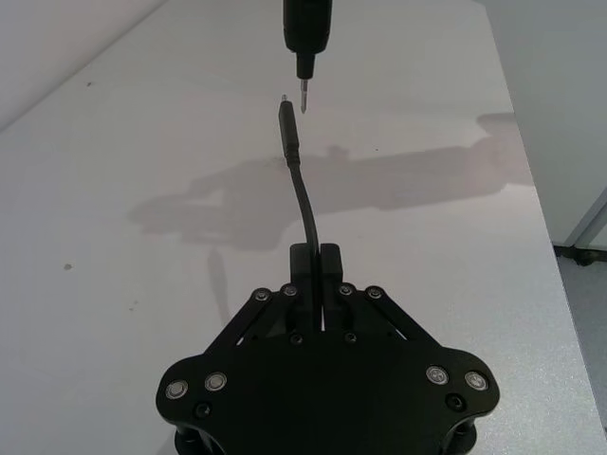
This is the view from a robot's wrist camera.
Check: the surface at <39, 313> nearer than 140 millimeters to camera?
Nope.
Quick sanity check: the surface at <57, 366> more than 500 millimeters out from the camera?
Nope.
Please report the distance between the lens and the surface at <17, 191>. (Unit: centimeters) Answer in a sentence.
Along the camera's viewing axis, the surface at <17, 191> is 37.0 centimeters out.
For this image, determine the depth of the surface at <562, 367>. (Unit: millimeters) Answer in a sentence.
Seen from the camera, the surface at <562, 367> lies at a depth of 246 millimeters.
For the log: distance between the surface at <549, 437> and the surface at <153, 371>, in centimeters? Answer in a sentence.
From the surface at <549, 437> to the surface at <153, 371> it is 25.3 centimeters.
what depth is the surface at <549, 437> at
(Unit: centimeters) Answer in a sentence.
The camera is separated from the surface at <549, 437> by 22.0 centimeters.
